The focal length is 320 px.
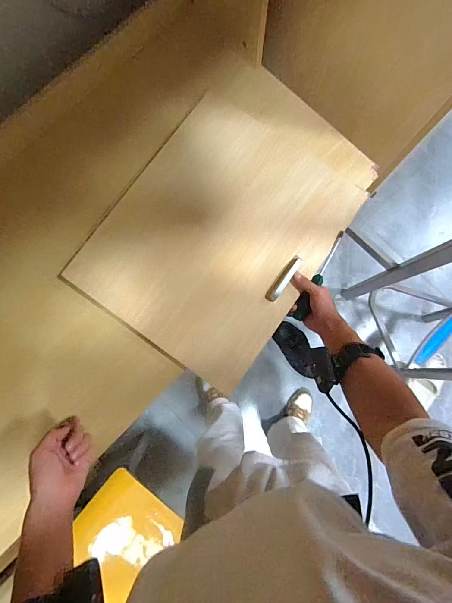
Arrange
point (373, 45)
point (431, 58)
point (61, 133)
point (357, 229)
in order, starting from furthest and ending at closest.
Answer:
point (357, 229)
point (61, 133)
point (373, 45)
point (431, 58)

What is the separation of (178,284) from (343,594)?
50.8 centimetres

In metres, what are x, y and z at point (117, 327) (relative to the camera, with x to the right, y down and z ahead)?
(-0.214, 0.051, 0.624)

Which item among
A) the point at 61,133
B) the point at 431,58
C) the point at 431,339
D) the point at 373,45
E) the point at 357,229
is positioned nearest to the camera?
the point at 431,58

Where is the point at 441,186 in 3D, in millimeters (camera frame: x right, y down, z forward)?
(953, -508, 1402)

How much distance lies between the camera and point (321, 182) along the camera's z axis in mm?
648

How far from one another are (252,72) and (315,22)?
14.4 cm

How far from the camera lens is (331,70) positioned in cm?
67.4

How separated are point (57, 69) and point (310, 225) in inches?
24.77

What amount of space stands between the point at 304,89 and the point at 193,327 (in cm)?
60.5

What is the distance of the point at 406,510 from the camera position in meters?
0.30

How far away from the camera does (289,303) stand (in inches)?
24.39

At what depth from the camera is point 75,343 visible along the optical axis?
0.63 meters

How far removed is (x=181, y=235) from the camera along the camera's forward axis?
2.063ft

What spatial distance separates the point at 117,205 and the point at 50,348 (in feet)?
1.04

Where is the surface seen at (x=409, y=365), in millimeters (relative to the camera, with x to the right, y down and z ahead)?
(635, 221, 1091)

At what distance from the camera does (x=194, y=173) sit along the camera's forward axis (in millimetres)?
651

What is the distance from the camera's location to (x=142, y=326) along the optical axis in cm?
62.2

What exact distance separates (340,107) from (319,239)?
33.6 cm

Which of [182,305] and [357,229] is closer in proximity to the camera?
[182,305]

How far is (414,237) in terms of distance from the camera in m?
1.40

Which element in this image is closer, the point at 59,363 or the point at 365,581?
the point at 365,581
